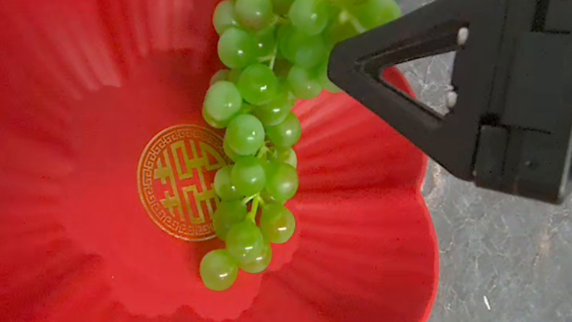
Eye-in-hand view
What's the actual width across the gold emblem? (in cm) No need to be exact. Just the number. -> 4
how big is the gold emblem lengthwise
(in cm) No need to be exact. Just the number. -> 6
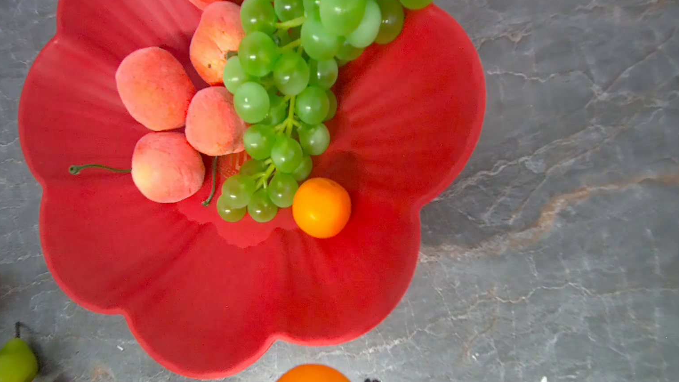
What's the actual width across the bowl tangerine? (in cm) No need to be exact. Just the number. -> 3
